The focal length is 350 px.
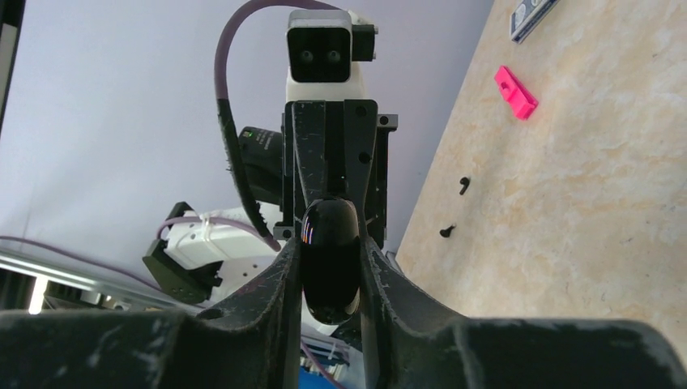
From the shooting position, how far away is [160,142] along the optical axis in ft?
2.586

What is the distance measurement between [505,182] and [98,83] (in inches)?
32.88

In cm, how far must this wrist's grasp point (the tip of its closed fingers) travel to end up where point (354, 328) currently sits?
42.1

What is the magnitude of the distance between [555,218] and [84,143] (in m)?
0.915

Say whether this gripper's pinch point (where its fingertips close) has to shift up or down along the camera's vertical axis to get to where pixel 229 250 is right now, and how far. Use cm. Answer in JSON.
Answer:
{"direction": "down", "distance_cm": 4.4}

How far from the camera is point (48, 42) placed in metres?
0.730

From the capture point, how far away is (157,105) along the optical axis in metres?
0.772

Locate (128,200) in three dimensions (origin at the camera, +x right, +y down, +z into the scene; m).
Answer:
(-0.502, 0.009, 0.810)

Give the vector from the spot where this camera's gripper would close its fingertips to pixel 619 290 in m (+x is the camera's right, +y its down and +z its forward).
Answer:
(0.230, 0.056, 0.135)

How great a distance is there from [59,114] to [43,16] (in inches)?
7.77

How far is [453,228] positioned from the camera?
0.595 m

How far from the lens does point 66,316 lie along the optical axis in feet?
0.112

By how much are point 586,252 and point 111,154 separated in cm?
89.6

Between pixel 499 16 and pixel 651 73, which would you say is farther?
pixel 499 16

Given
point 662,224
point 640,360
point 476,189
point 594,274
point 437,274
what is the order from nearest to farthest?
point 640,360, point 662,224, point 594,274, point 476,189, point 437,274

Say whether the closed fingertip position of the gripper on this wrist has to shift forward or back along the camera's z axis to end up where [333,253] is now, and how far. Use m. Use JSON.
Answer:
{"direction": "back", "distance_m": 0.022}

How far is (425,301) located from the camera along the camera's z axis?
82 mm

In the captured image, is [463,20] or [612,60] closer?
[612,60]

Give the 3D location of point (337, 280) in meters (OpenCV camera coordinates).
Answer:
(-0.002, 0.031, 0.128)

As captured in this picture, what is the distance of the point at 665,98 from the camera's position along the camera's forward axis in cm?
29.8

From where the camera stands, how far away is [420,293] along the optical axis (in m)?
0.087

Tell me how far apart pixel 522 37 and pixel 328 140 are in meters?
0.503

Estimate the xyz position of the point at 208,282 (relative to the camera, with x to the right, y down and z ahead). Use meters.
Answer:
(-0.187, 0.118, 0.483)

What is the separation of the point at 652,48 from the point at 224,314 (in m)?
0.437

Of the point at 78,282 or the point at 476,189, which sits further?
the point at 78,282

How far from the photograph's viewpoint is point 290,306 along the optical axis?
9.2 cm

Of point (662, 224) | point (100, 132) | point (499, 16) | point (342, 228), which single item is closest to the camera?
point (342, 228)
